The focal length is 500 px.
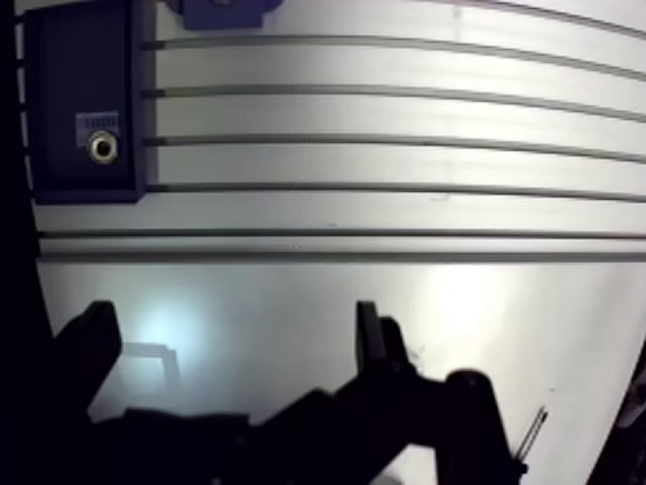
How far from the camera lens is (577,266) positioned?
1.768ft

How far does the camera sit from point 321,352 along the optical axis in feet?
1.855

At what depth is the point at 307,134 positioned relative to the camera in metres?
0.491

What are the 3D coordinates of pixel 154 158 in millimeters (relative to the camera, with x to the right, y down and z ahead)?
(-175, -88, 488)

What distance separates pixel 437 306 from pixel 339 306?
0.112m

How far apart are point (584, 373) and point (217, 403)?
0.496 metres

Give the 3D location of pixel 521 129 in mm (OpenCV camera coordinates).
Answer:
(212, -122, 491)

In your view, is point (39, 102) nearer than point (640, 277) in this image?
Yes

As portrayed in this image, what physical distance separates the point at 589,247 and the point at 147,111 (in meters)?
0.529

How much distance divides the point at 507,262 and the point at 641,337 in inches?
10.51

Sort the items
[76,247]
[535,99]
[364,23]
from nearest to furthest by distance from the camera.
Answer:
[364,23]
[535,99]
[76,247]

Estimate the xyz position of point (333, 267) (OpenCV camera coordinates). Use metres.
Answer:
(0.011, 0.027, 0.528)

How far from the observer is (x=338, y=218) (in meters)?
0.520

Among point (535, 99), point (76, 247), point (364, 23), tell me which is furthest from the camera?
point (76, 247)

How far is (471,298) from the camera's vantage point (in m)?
0.548

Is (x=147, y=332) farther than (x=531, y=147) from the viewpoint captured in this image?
Yes

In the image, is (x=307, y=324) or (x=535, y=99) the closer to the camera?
(x=535, y=99)

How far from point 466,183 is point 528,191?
0.258 ft

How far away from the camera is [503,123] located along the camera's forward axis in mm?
488

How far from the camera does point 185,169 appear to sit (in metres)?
0.494

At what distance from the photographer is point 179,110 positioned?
18.60 inches

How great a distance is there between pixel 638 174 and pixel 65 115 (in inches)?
26.06

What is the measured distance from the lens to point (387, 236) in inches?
20.88
